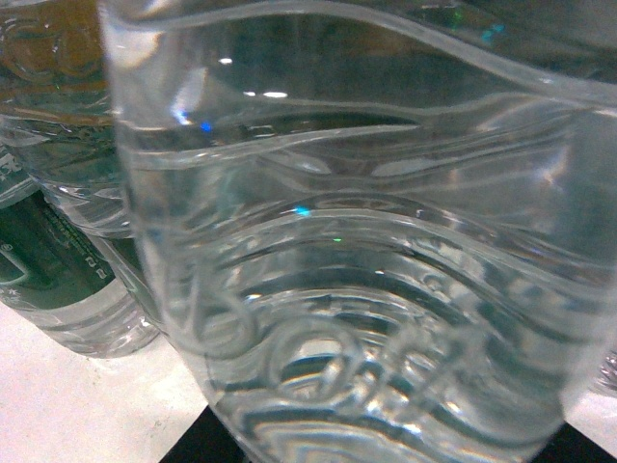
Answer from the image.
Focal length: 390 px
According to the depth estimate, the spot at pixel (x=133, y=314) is 185 millimetres from the camera.
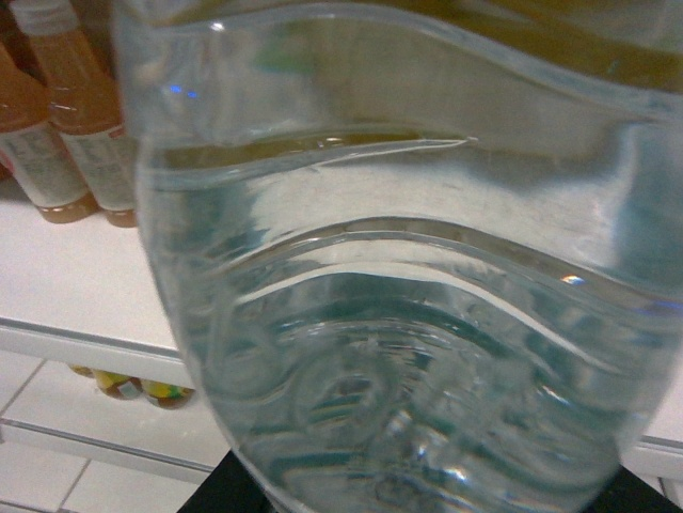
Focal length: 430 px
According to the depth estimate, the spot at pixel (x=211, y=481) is 66 millimetres from the camera.
